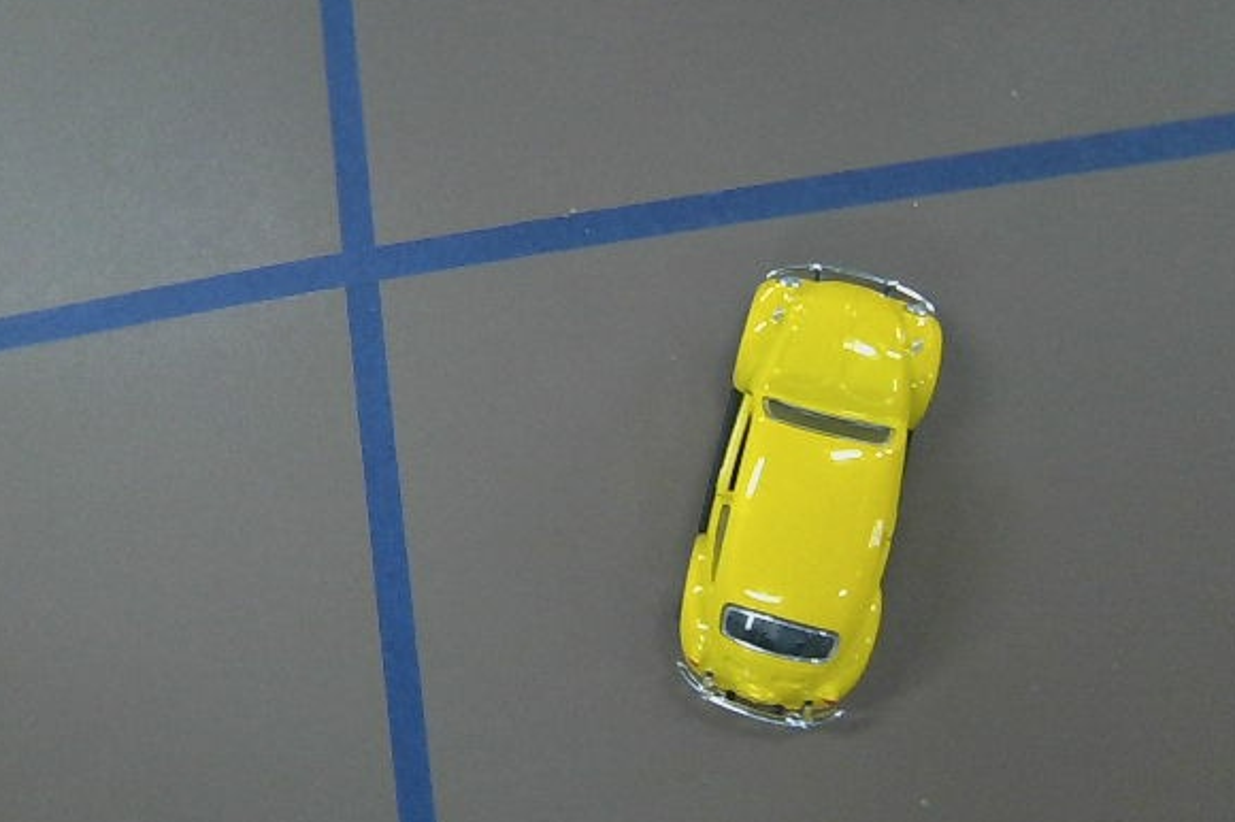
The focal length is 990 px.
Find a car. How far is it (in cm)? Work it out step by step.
Location: (837, 350)
Endpoints: (715, 474), (896, 516)
Size in the image = √((896 − 715)² + (516 − 474)²) = 186 px
Physical size ≈ 4.3 cm
Distance = focal length × physical size ÷ size in the image = 990 × 4.3 ÷ 186 = 22.9 cm
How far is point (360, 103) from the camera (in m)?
0.288
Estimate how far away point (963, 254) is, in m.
0.259
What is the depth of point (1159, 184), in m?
0.254
